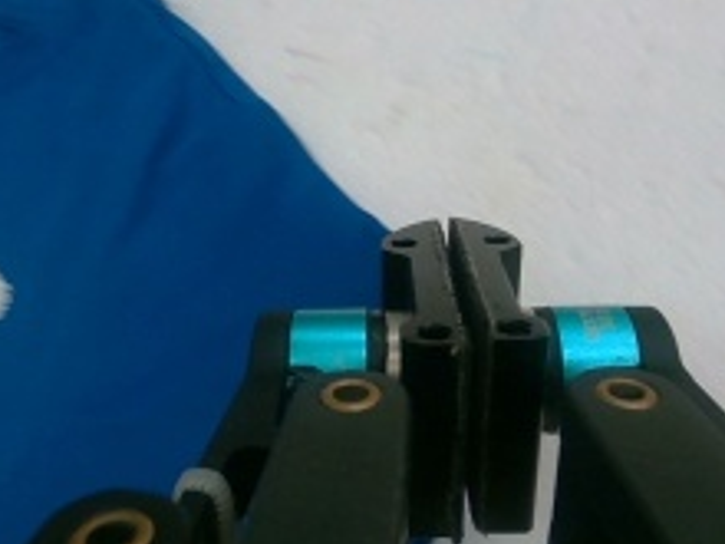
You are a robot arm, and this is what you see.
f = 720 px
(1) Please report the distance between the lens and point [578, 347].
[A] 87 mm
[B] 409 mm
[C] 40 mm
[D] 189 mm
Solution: A
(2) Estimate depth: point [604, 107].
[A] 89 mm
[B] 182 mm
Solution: B
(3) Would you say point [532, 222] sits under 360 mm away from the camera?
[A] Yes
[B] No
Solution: A
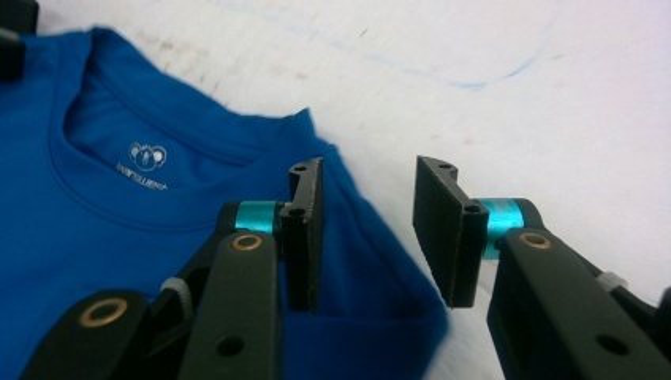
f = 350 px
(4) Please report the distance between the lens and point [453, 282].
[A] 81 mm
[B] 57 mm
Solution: A
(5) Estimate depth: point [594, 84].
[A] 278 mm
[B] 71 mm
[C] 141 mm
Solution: C
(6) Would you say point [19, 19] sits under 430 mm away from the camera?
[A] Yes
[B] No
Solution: A
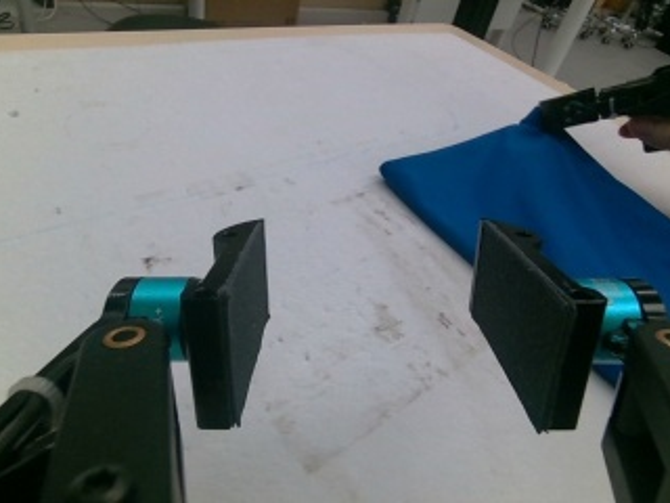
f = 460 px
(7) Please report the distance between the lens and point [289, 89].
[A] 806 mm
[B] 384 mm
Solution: B
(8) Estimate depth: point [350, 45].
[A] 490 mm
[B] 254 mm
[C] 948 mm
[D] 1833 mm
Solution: A
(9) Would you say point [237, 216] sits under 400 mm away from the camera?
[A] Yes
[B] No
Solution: A
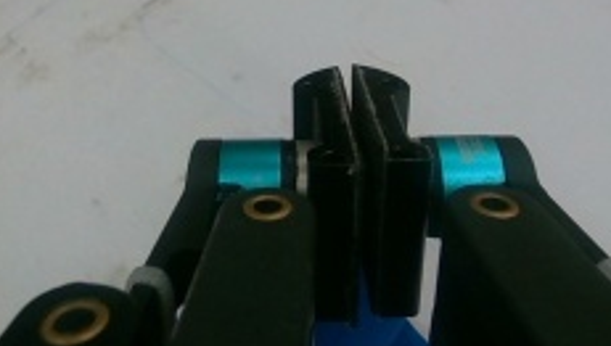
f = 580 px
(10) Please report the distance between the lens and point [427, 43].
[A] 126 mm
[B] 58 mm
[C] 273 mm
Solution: C
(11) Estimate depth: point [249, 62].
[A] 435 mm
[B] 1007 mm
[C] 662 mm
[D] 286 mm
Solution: D
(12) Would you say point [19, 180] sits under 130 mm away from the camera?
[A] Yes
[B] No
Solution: B
